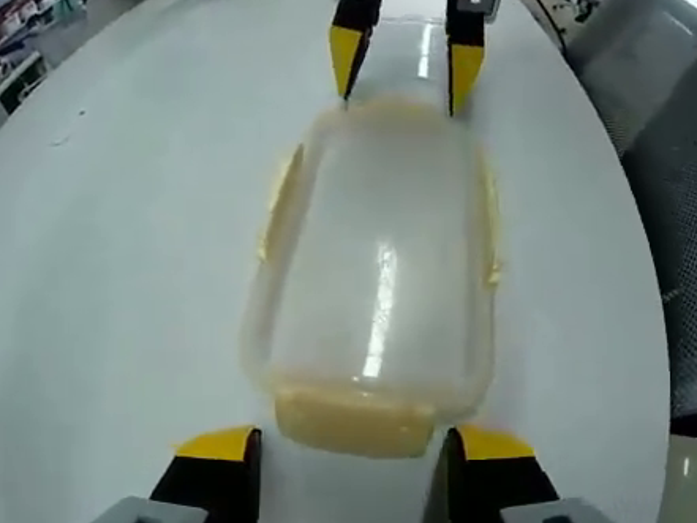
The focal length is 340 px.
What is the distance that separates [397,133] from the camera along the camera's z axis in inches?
8.28

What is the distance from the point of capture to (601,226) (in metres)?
0.164

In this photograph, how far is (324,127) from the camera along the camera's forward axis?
8.64 inches

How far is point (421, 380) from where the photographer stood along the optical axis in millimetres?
134

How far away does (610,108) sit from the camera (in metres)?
0.263

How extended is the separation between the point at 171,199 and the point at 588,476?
11.29 inches

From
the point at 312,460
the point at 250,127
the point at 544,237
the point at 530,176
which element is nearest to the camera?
the point at 312,460

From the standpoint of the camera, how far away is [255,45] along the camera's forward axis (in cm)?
31.7

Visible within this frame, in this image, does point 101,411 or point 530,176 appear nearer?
point 101,411

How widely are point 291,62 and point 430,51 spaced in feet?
0.444

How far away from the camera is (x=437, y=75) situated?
251 millimetres

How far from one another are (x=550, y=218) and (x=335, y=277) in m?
0.128

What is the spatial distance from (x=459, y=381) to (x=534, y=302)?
0.184ft

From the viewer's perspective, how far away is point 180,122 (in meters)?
0.248

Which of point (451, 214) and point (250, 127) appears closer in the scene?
point (451, 214)

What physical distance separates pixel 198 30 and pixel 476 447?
1.919ft

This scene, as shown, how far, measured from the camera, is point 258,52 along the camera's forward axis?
0.994ft

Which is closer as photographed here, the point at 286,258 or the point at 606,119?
the point at 286,258

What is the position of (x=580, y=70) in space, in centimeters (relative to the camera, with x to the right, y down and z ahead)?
(29.2, -25.2, 30.1)

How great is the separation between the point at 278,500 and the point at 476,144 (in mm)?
230

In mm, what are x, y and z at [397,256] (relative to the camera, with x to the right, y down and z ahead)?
(24, -2, 165)

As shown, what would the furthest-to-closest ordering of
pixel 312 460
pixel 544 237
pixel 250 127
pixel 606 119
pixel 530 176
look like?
pixel 606 119, pixel 250 127, pixel 530 176, pixel 544 237, pixel 312 460

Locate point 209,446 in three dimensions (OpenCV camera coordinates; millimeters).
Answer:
(-44, 56, 86)
